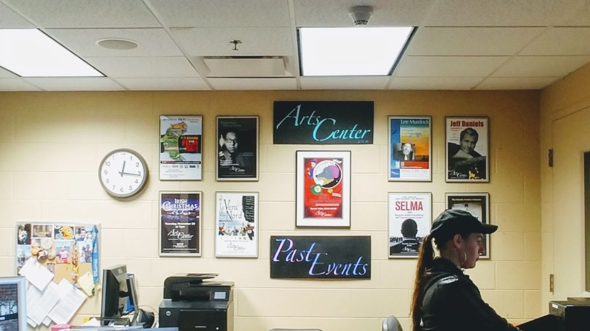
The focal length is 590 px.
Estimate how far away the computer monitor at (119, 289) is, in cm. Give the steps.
Edge pixels: (117, 265), (117, 320)
Actual size ≈ 38.6 cm
Size in the image = 320 - 265 = 55 px
Depth = focal length · actual size / size in the image = 590 · 38.6 / 55 = 414.1 cm
